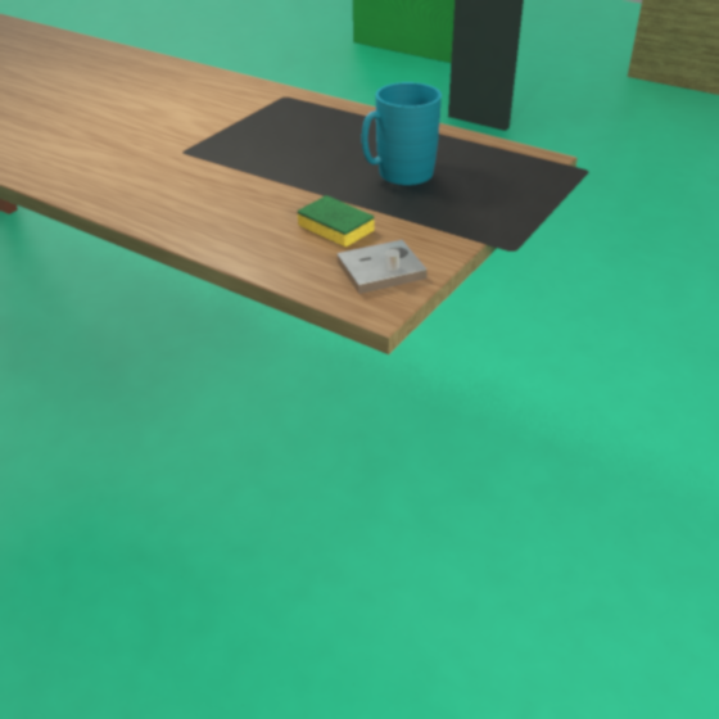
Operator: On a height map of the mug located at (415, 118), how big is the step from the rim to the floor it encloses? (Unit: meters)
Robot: Around 0.125 metres
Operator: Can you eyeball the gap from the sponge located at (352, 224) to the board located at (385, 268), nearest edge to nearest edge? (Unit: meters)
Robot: Around 0.032 metres
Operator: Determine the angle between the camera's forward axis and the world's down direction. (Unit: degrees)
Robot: Around 51 degrees
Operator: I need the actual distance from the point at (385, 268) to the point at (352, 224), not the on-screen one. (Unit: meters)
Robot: Around 0.110 metres
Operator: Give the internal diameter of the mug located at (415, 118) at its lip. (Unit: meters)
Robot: Around 0.091 metres
